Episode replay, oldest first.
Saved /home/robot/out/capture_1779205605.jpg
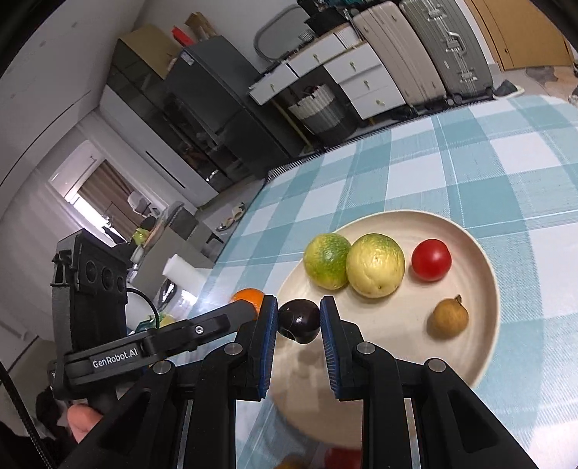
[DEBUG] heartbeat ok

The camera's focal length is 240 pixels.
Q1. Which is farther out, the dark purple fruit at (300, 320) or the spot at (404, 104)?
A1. spot at (404, 104)

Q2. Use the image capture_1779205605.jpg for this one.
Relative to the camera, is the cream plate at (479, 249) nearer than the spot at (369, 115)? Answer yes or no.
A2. Yes

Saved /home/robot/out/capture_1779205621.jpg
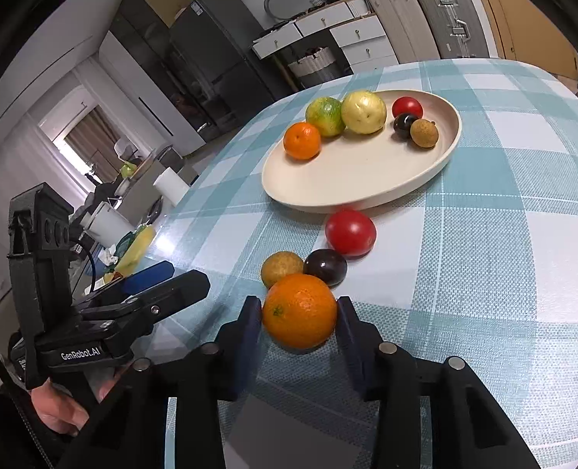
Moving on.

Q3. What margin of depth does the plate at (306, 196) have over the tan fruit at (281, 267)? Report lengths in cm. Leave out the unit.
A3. 6.9

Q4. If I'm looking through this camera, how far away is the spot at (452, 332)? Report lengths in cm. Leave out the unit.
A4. 9.0

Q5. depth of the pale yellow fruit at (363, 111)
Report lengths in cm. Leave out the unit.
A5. 20.3

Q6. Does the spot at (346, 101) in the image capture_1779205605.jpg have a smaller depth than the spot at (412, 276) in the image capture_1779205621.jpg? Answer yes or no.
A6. No

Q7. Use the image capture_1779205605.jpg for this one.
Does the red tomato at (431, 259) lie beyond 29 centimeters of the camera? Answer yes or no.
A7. No

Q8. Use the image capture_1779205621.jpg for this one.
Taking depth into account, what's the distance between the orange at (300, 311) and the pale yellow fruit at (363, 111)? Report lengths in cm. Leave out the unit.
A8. 19.8

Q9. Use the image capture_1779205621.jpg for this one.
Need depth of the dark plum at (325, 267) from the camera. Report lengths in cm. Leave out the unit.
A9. 13.7

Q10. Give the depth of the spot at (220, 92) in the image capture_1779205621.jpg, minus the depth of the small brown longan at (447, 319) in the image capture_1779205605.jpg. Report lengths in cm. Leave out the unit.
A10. 198.5

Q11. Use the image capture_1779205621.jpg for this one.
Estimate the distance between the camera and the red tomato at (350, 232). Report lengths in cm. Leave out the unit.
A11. 13.9

